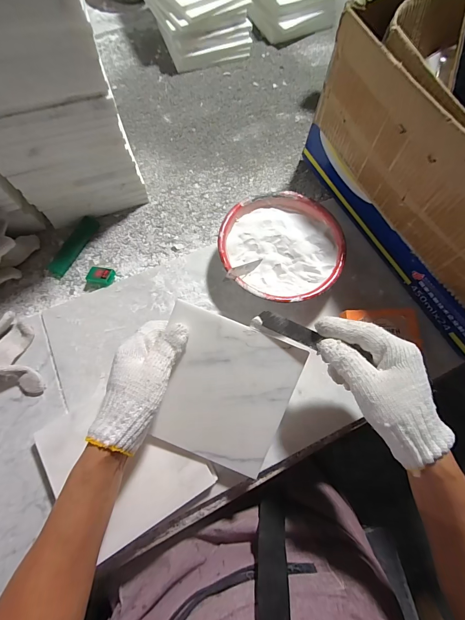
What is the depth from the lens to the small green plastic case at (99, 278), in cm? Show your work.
Edges: (85, 277), (115, 277)
Actual size parallel to the image plane ~ 4.4 cm
Size in pixels = 115 - 85 = 30 px
Focal length ~ 300 px
Distance from the camera = focal length * actual size / size in pixels = 300 * 4.4 / 30 = 44.0 cm
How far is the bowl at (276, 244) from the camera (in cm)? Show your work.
Edges: (217, 246), (346, 246)
Actual size parallel to the image plane ~ 18.4 cm
Size in pixels = 346 - 217 = 129 px
Distance from the camera = focal length * actual size / size in pixels = 300 * 18.4 / 129 = 42.8 cm
